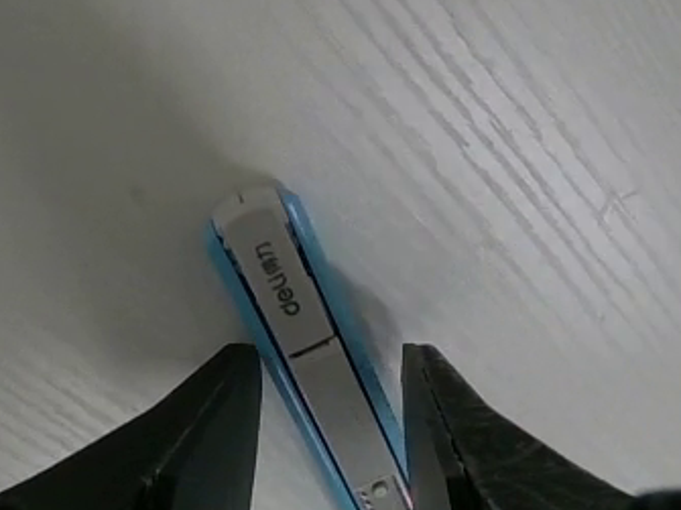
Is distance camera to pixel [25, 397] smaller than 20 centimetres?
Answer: Yes.
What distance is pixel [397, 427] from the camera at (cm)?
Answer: 16.3 centimetres.
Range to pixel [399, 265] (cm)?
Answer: 15.2 centimetres.
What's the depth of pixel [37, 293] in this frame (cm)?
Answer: 14.0 centimetres.
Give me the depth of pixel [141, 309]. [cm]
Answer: 14.5 centimetres.
